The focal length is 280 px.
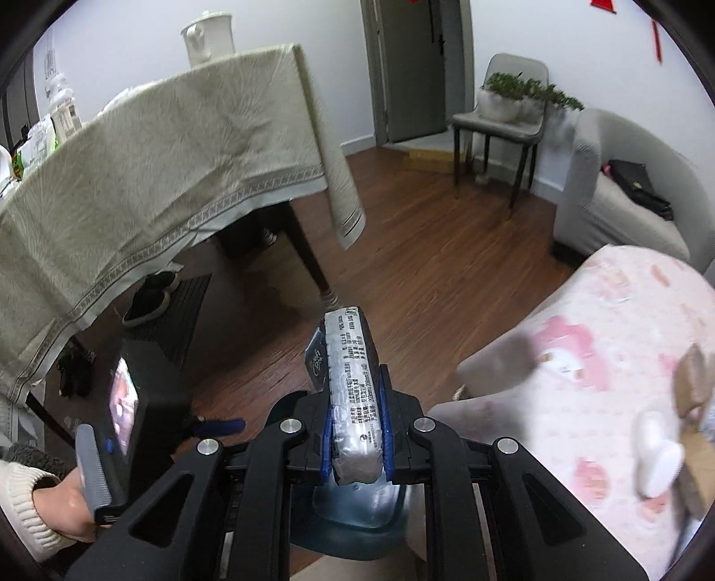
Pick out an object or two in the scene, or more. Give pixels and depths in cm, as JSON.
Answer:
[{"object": "silver packet", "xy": [353, 389], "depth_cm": 10.2}]

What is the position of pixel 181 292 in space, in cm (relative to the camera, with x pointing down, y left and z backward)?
(-4.0, 76.2, -101.4)

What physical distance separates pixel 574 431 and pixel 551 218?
4.749ft

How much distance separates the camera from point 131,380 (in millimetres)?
107

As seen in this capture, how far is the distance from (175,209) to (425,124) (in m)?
2.521

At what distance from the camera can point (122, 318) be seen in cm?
94.3

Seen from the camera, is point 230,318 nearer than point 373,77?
Yes

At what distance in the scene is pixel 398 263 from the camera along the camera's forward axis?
38.41 inches

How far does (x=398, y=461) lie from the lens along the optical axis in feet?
0.217

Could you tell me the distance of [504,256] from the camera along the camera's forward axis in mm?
945

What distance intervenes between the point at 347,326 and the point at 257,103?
0.410m

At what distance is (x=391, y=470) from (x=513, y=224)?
131.3 cm

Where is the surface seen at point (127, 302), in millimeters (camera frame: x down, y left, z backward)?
(3, 1163, -1026)

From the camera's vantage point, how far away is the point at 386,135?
1985 millimetres

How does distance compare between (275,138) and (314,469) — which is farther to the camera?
(275,138)

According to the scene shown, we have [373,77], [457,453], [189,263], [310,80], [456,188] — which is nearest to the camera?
[457,453]

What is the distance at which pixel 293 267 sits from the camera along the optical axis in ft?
3.367

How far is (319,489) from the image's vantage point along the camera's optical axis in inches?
19.44
